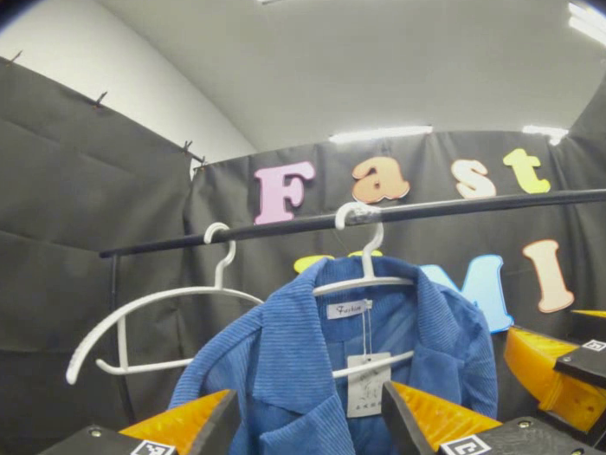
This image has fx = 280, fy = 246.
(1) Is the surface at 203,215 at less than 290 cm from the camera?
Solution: Yes.
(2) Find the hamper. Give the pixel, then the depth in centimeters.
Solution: I don't see the hamper anywhere in the frame.
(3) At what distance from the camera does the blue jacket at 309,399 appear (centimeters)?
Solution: The camera is 17.9 cm from the blue jacket at 309,399.
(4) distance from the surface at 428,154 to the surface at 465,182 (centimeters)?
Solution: Estimated: 23.5 cm.
